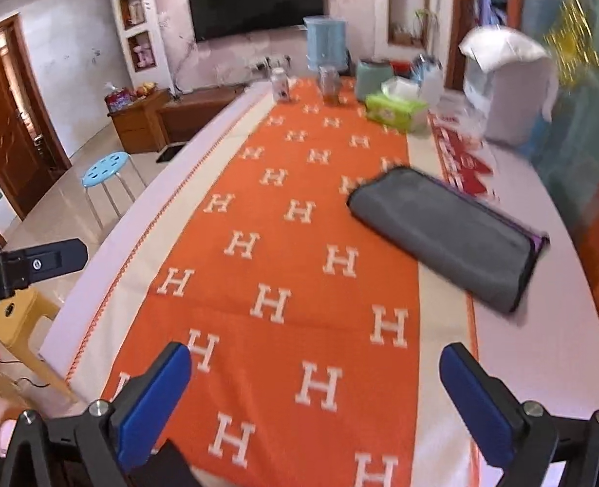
- estimated depth of pixel <430, 406> (inches): 10.0
- pixel <106, 229> depth value (inches): 67.1
- pixel <375, 462> observed depth (inches): 8.7
- distance from camera to pixel <226, 423> (inches): 10.4
- pixel <525, 264> observed depth (inches): 13.8
- pixel <429, 339> depth value (inches): 12.1
- straight-line distance pixel <531, 302> to pixel <429, 339> (inches): 7.0
